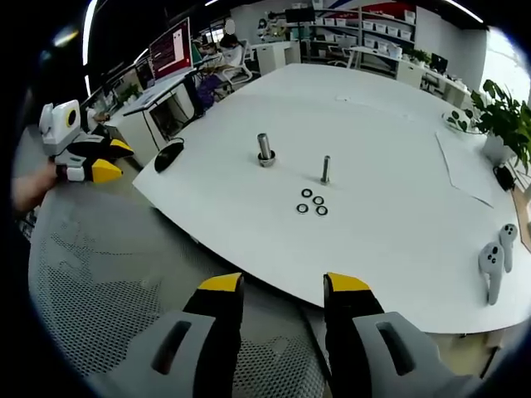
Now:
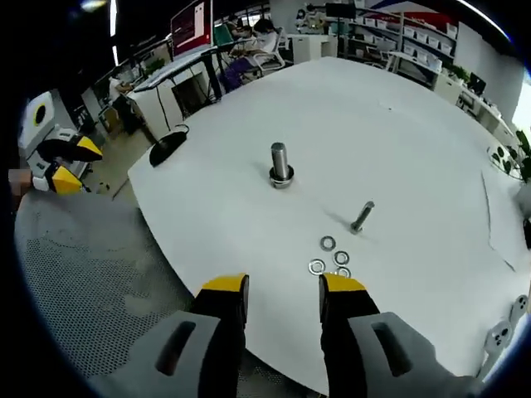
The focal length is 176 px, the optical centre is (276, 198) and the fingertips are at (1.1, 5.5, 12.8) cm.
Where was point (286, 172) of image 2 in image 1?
[269, 154]
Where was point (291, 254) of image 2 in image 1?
[282, 204]
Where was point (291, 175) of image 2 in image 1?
[273, 156]
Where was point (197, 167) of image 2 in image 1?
[199, 165]
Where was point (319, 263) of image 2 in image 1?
[303, 206]
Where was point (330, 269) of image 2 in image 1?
[312, 208]
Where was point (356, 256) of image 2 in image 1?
[329, 198]
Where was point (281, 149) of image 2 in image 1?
[264, 137]
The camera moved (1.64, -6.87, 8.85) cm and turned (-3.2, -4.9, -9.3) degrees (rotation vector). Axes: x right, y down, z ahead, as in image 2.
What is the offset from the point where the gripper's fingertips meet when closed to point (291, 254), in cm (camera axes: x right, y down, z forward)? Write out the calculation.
Same point in image 1: (282, 204)
Lens distortion: small
Without the rotation = (282, 204) rotated by (3.2, 4.9, 9.3) degrees = (297, 196)
Shift in y = 196 - 254 = -58 px
Pixels from centre = 196 - 198 = -2 px
Depth = (focal length * move down - pixels from centre * move ahead) / shift = (176 * (-6.87) - (-2) * 8.85) / (-58) = (-1209.12 - (-17.7)) / (-58) = -1191.42 / (-58) = 20.5 cm
Right of the camera ~ 1.9 cm
Down from the camera ~ 6.8 cm
From the fingertips = (right, down, depth) - fingertips = (1.9, 6.8, 20.5) - (1.1, 5.5, 12.8) = (0.8, 1.3, 7.7) cm
Between the fingers? no
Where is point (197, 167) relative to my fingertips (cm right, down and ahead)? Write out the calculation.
Same point in image 1: (199, 165)
Lens distortion: small
Without the rotation = (199, 165) rotated by (3.2, 4.9, 9.3) degrees = (222, 145)
Shift in x = 222 - 197 = 25 px
Pixels from centre = 222 - 276 = -54 px
Depth = (focal length * move right - pixels from centre * move ahead) / shift = (176 * 1.64 - (-54) * 8.85) / 25 = (288.64 - (-477.9)) / 25 = 766.54 / 25 = 30.7 cm
Right of the camera ~ -15.0 cm
Down from the camera ~ -6.0 cm
From the fingertips = (right, down, depth) - fingertips = (-15.0, -6.0, 30.7) - (1.1, 5.5, 12.8) = (-16.1, -11.5, 17.9) cm
Between the fingers? no
